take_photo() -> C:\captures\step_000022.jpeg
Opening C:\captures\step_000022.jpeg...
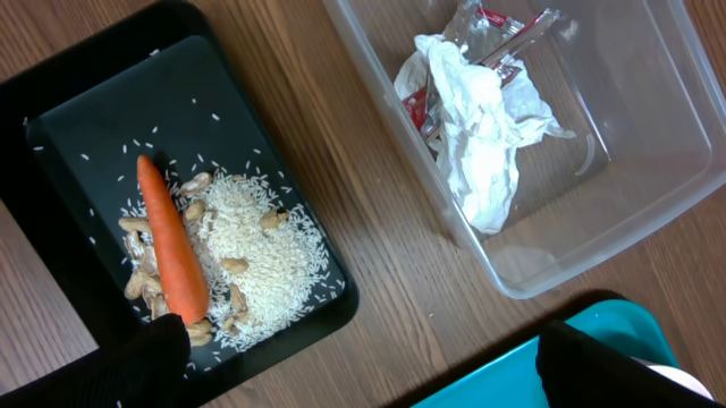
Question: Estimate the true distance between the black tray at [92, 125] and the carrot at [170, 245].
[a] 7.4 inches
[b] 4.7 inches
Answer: b

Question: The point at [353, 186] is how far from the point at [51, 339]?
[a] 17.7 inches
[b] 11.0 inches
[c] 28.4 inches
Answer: b

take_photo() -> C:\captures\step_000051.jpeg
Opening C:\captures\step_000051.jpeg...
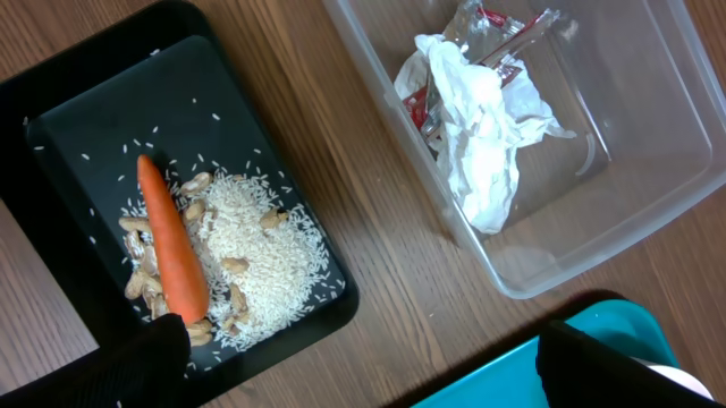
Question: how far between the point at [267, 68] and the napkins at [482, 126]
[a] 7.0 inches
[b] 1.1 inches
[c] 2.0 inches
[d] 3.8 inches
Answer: a

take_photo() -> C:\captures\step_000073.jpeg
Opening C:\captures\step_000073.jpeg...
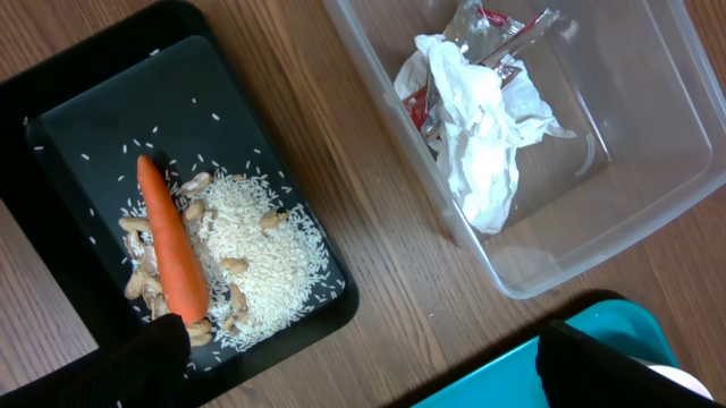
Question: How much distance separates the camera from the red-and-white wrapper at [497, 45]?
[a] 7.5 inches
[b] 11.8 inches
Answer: b

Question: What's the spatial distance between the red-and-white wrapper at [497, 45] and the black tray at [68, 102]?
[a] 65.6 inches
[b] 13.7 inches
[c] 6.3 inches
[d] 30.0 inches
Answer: b

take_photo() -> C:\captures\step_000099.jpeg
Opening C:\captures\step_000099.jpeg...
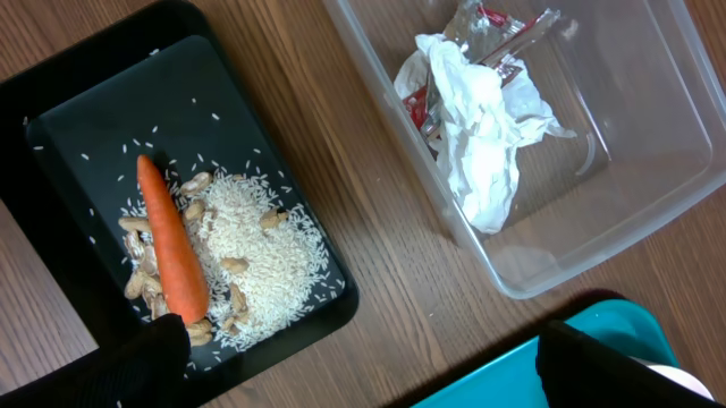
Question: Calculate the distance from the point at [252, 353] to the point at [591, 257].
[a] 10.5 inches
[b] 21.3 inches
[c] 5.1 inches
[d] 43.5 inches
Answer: a

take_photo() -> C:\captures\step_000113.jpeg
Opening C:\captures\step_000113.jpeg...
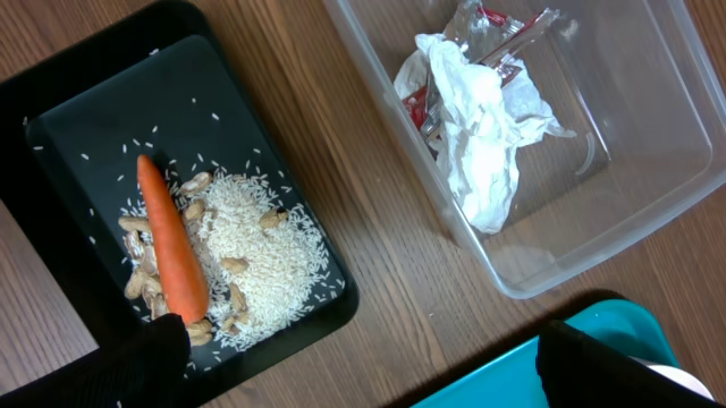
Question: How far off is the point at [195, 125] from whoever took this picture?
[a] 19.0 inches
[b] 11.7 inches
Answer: b

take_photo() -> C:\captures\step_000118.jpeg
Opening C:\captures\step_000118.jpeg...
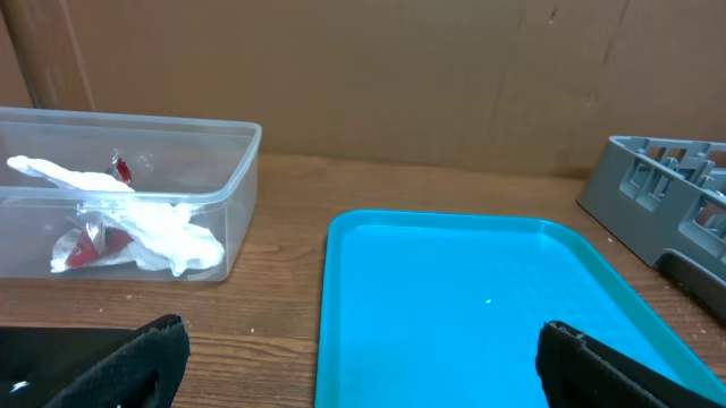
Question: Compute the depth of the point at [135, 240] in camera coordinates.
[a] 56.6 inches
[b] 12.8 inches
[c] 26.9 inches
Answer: b

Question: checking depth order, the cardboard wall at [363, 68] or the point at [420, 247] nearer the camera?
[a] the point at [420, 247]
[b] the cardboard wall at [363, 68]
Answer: a

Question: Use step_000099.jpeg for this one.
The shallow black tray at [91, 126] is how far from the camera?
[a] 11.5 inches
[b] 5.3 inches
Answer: a

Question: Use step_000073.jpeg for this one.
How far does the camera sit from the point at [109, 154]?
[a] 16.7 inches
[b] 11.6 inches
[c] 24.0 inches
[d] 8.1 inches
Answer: b

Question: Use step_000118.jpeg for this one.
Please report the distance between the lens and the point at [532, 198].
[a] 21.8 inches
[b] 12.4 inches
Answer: a

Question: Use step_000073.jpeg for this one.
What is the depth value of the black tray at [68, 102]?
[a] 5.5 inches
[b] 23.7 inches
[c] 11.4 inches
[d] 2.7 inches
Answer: c

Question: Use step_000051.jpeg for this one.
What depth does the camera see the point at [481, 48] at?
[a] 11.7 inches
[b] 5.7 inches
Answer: a

